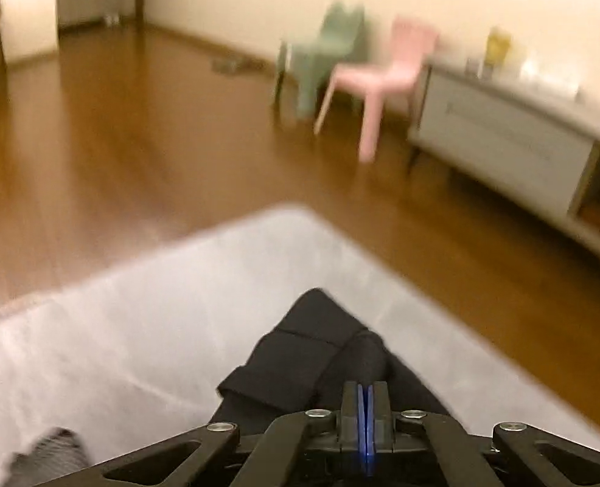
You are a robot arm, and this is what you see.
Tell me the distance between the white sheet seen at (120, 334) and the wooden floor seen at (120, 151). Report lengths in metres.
They're about 1.664 metres apart.
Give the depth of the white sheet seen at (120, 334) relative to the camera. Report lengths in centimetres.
The white sheet seen at (120, 334) sits about 35.0 centimetres away.
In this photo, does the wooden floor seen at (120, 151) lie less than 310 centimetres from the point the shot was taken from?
Yes
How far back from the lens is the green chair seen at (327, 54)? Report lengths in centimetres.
The depth is 192.7 centimetres.
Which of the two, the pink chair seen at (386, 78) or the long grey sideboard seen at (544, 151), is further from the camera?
The pink chair is farther.
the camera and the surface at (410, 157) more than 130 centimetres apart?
Yes
